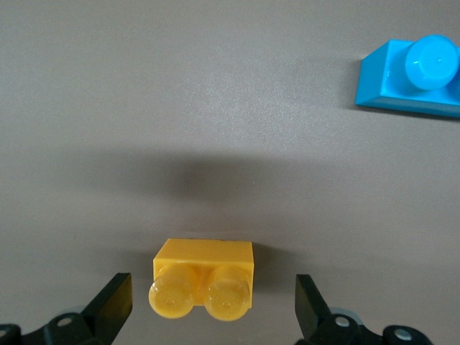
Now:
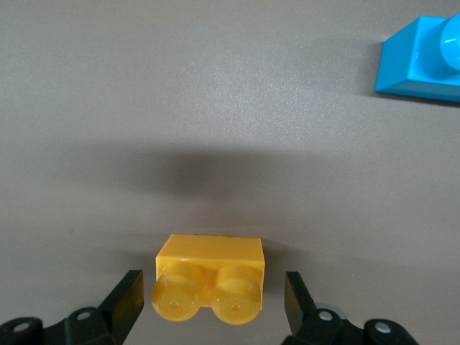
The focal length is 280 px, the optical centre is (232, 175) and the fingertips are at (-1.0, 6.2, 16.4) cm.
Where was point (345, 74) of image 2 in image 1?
[327, 89]
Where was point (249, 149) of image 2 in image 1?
[239, 159]
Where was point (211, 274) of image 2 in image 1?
[204, 275]
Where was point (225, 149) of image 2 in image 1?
[217, 159]
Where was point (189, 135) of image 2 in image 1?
[184, 146]
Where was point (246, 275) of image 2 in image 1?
[236, 276]
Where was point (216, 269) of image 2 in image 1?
[209, 270]
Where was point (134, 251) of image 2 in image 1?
[133, 254]
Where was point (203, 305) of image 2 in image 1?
[196, 303]
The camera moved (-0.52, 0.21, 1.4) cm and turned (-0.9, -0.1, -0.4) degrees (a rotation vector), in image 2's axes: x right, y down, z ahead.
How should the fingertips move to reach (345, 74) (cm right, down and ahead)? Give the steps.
Same point in image 1: (327, 89)
Lens distortion: small
With the camera's turn undone = (327, 89) rotated by (0.9, 0.1, 0.4) degrees = (329, 85)
Parallax in x = 329 - 345 = -16 px
Pixels from centre = 329 - 232 = 97 px
Depth = (focal length · move right - pixels from centre · move ahead) / parallax = (280 · (-0.52) - 97 · 1.4) / (-16) = (-145.6 - 135.8) / (-16) = -281.4 / (-16) = 17.6 cm
Right of the camera = (x - centre x) · depth / focal length = (345 - 232) · 17.6 / 280 = 7.1 cm
Down from the camera = (y - centre y) · depth / focal length = (74 - 175) · 17.6 / 280 = -6.3 cm
From the fingertips = (right, down, depth) - fingertips = (7.1, -6.3, 17.6) - (-1.0, 6.2, 16.4) = (8.1, -12.5, 1.2) cm
If I closed now, would that point be between the fingertips? no
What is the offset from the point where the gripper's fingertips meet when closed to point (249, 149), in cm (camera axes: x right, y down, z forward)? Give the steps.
Same point in image 1: (239, 159)
Lens distortion: small
With the camera's turn undone = (239, 159) rotated by (0.9, 0.1, 0.4) degrees = (240, 155)
Parallax in x = 240 - 249 = -9 px, too small to triangulate
Depth by eye ≈ 18.2 cm
Right of the camera = (x - centre x) · depth / focal length = (249 - 232) · 18.2 / 280 = 1.1 cm
Down from the camera = (y - centre y) · depth / focal length = (149 - 175) · 18.2 / 280 = -1.7 cm
From the fingertips = (right, down, depth) - fingertips = (1.1, -1.7, 18.2) - (-1.0, 6.2, 16.4) = (2.1, -7.9, 1.8) cm
If I closed now, would that point be between the fingertips? no
